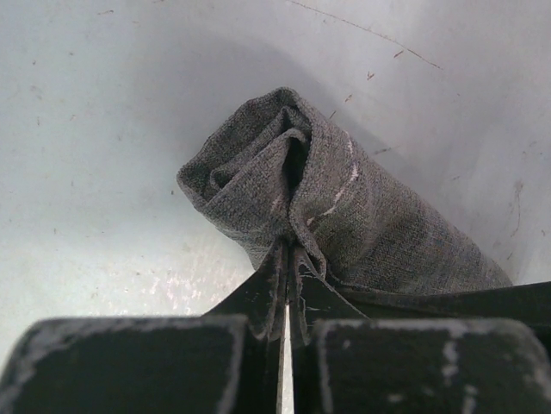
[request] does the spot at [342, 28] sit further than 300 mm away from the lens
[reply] Nope
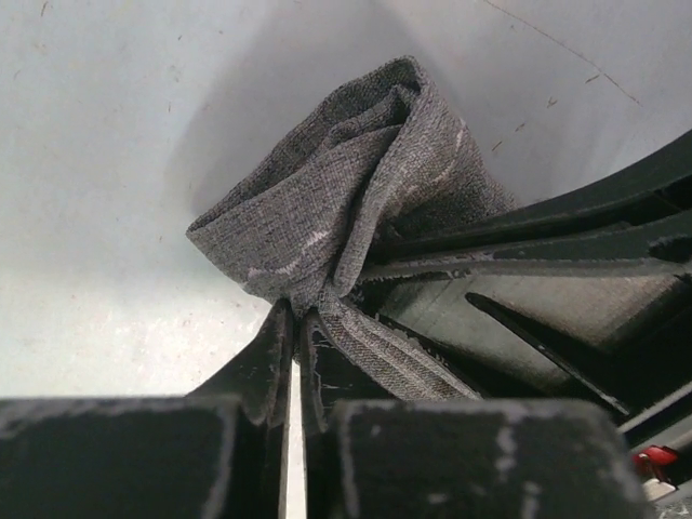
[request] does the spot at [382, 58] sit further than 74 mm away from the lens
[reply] Yep
